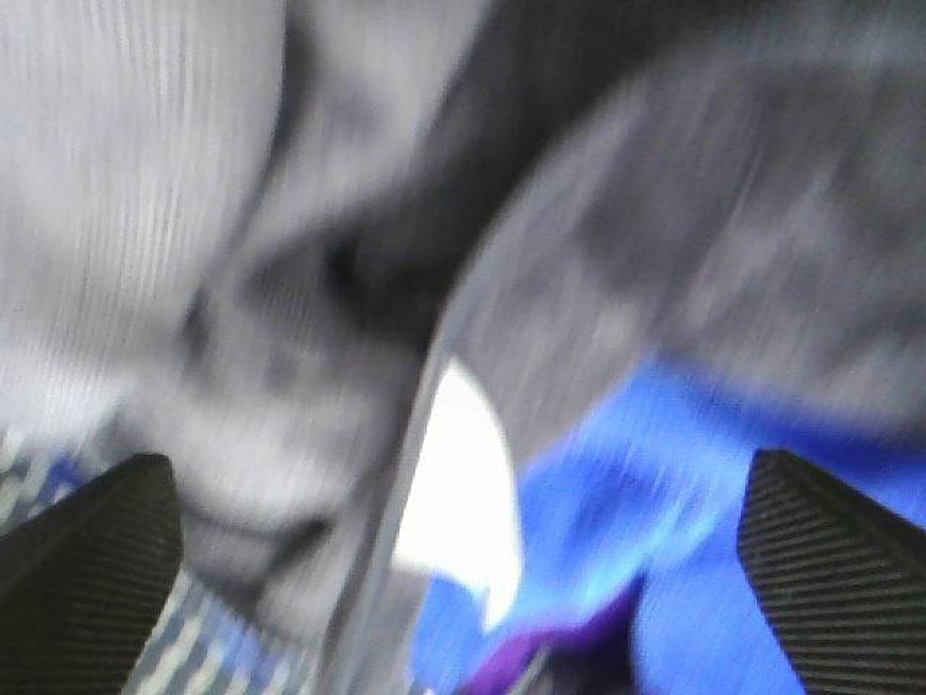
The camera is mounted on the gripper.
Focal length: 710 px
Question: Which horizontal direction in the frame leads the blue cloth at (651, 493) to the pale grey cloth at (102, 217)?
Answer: left

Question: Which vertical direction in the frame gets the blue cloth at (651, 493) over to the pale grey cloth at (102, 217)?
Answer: up

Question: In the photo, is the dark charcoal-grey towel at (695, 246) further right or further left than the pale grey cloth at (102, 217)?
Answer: right

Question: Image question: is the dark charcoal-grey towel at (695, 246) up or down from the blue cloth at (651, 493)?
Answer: up

